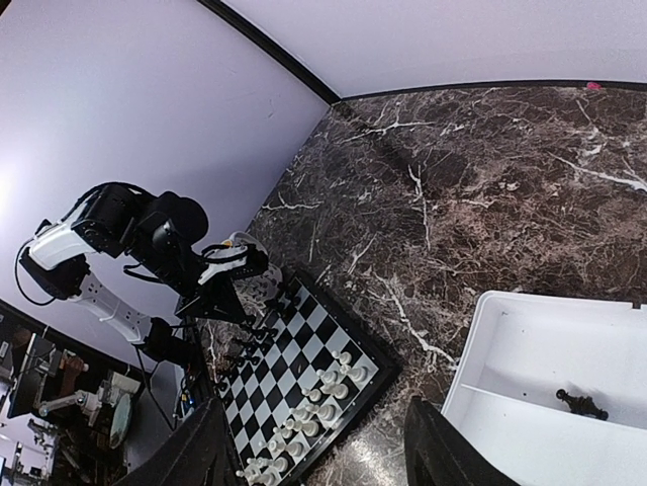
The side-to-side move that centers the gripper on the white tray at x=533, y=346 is 18.7cm right.
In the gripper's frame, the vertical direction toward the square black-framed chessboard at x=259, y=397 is down.
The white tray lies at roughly 24.8cm from the camera.
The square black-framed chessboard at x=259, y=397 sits 47.9cm from the camera.
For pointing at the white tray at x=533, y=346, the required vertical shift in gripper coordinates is down.
